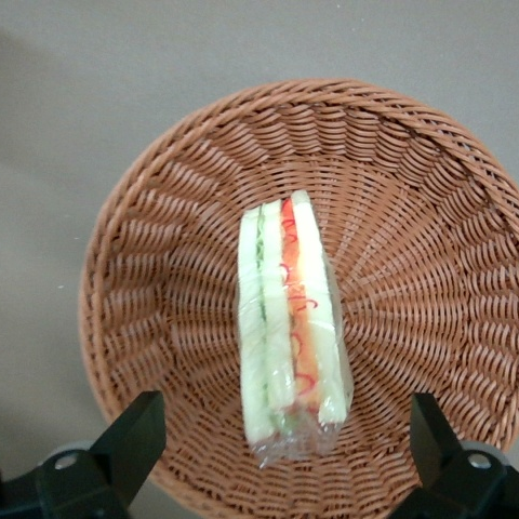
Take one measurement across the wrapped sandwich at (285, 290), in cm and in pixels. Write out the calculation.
True span ≈ 14.1 cm
Opposite edges: (275, 200), (304, 455)
Span in pixels = √((304 − 275)² + (455 − 200)²) = 257 px
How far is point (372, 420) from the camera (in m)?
0.30
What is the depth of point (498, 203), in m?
0.24
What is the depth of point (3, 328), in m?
0.31
